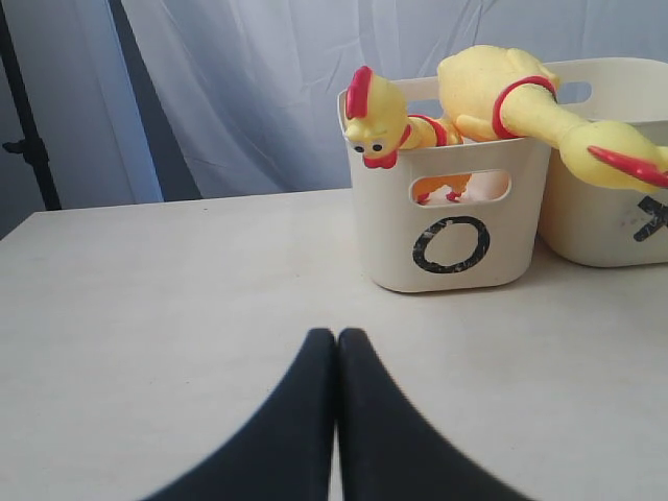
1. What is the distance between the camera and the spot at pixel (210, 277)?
52.8 cm
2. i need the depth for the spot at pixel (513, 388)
36.4 cm
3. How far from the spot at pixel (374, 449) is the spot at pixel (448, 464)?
1.0 cm
